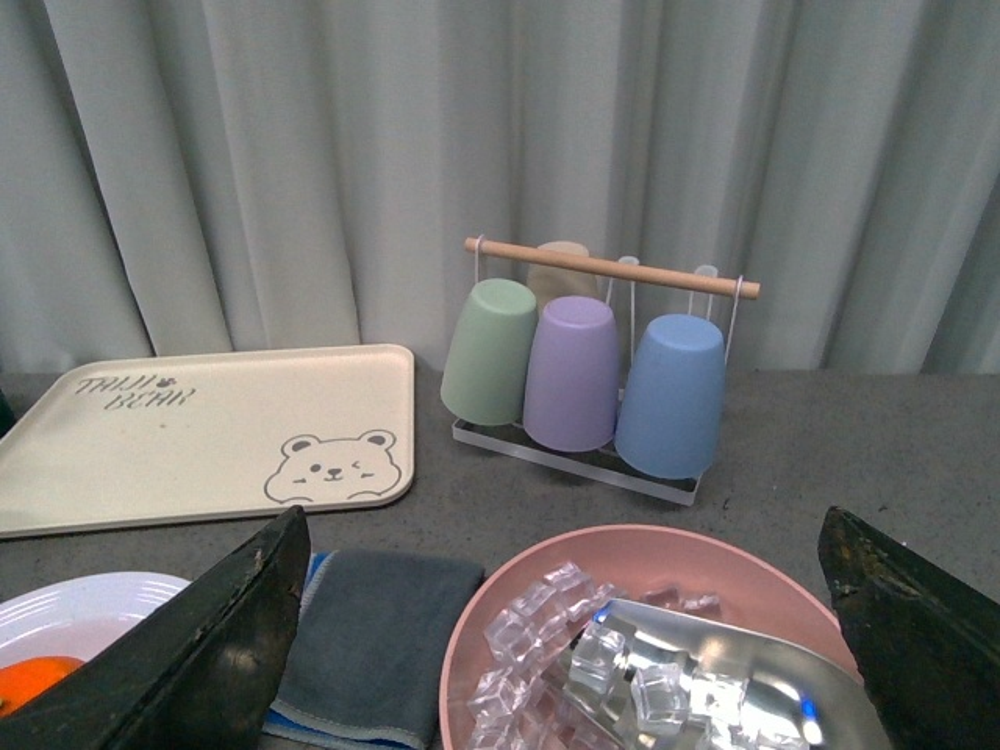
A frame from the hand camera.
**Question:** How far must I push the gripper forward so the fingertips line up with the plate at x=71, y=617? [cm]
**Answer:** That'd be 20.0 centimetres.

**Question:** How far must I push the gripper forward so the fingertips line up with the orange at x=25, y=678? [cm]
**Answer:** That'd be 12.8 centimetres.

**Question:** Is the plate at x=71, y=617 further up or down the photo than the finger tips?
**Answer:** In the photo, the plate at x=71, y=617 appears further down.

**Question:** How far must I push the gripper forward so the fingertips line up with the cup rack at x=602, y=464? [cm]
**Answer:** That'd be 35.4 centimetres.

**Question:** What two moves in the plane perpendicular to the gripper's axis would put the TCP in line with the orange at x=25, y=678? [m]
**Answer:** The alignment correction needed for the orange at x=25, y=678 in the gripper frame is 0.260 metres left and 0.230 metres down.

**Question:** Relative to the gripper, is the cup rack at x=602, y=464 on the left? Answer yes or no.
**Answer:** No.

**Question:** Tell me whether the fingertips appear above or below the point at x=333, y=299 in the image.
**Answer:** The fingertips appear below the point at x=333, y=299 in the image.

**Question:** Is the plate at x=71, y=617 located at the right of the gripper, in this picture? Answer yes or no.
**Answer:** No.

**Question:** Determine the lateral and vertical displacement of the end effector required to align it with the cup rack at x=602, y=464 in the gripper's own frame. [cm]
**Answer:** To line the gripper up with the cup rack at x=602, y=464 in its own frame, it should move 7.8 centimetres right and 26.1 centimetres down.

